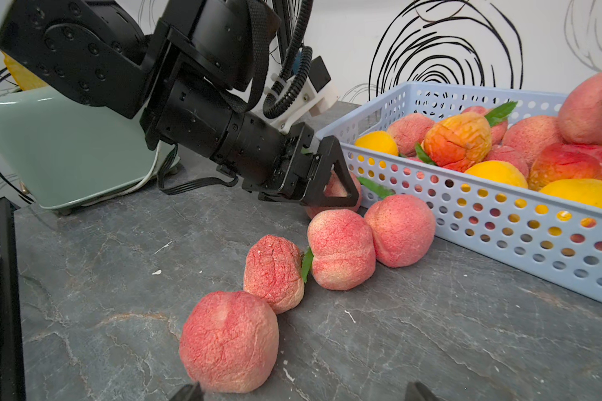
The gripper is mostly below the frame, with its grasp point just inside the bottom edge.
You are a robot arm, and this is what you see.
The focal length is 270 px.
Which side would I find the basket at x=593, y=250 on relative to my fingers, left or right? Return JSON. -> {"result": "right"}
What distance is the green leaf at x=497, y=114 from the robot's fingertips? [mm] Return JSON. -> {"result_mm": 427}
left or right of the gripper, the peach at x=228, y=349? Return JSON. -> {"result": "left"}
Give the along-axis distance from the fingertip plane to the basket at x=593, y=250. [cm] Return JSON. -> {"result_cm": 12.8}
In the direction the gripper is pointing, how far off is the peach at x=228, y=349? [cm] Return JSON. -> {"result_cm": 7.1}
